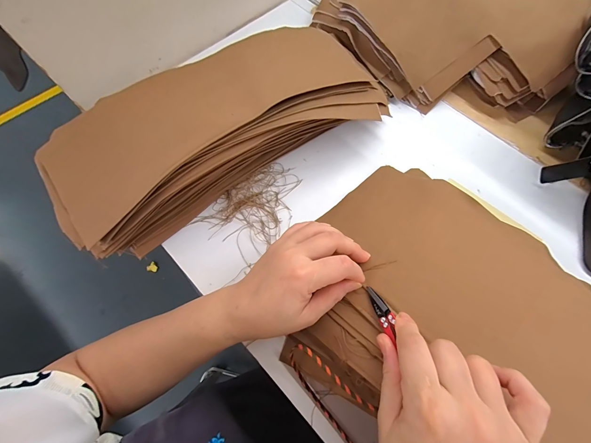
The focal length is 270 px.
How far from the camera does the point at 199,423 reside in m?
0.252

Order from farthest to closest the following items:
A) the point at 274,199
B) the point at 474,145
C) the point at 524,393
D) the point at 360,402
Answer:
the point at 474,145, the point at 274,199, the point at 360,402, the point at 524,393

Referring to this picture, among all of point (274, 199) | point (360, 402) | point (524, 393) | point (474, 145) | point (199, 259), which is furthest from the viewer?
point (474, 145)

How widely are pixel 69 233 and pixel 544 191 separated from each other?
2.023ft

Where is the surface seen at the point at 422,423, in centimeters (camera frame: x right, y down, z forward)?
(7.7, 12.2, 16.3)

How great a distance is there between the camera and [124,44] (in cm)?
40.4

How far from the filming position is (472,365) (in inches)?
7.48

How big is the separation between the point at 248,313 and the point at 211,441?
12.6 cm

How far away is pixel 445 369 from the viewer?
182mm

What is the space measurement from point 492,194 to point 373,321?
27.1 centimetres

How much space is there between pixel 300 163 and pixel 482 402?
1.036ft

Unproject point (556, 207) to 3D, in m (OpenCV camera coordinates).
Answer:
(0.358, -0.020, 0.371)

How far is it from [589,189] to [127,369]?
2.010ft

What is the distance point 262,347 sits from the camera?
11.55 inches

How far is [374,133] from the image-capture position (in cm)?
40.9

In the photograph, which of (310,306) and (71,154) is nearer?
(310,306)

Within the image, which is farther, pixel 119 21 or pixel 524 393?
pixel 119 21

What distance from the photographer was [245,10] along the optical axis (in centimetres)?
51.5

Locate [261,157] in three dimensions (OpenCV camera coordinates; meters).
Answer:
(-0.046, -0.086, 0.362)

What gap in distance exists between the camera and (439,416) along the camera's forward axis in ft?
0.525

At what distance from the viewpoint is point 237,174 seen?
0.361 meters

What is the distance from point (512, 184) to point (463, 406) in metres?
0.346

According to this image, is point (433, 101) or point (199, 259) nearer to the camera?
point (199, 259)
